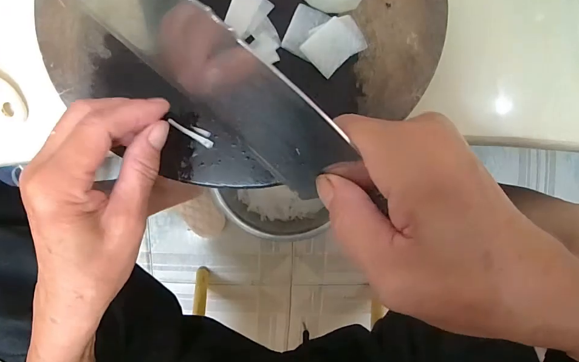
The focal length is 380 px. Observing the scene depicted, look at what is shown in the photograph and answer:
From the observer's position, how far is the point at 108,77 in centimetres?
23.1

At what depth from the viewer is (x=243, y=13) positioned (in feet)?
0.727

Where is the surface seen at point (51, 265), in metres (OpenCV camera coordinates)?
(-0.117, 0.043, 0.157)

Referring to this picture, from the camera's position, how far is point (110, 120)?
0.165 metres

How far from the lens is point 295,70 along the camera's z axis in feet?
0.760

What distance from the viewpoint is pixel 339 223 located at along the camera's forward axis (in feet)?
0.492

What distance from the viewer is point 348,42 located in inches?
8.90

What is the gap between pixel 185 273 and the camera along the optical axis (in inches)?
29.79

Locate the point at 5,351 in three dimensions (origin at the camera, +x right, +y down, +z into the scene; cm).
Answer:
(-23.7, 15.2, 23.0)

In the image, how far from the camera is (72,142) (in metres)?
0.152

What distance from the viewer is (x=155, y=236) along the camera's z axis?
74.4 cm
